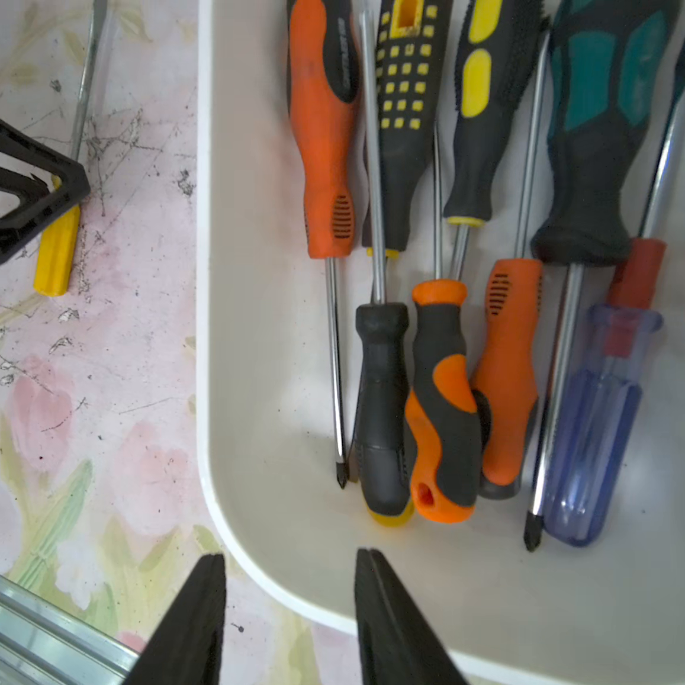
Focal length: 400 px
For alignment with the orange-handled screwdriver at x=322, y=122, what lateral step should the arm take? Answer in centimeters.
right by 1.3
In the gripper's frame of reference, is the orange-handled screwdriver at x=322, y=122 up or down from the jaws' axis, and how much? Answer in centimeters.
up by 9.1
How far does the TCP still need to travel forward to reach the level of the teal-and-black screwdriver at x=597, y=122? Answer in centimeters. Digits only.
7.9
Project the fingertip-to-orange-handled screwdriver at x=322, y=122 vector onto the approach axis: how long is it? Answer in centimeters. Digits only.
11.4
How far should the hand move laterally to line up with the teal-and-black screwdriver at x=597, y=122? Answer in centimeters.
right by 9.7
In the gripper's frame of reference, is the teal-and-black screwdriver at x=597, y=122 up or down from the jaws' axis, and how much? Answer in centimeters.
up by 9.1
